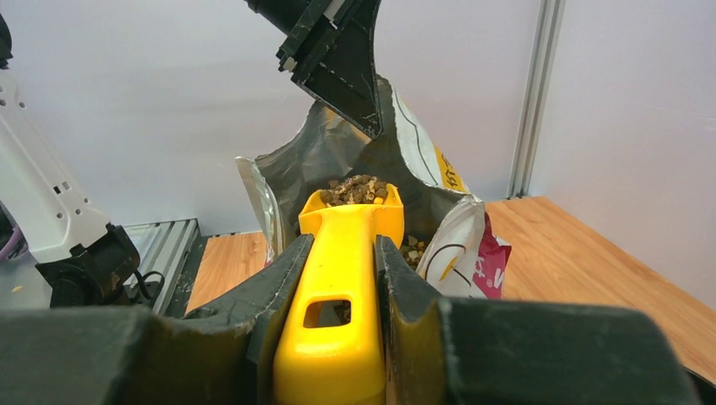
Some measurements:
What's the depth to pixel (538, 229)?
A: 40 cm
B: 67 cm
B
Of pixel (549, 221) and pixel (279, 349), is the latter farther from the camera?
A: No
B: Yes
A
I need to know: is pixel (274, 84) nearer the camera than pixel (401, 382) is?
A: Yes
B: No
B
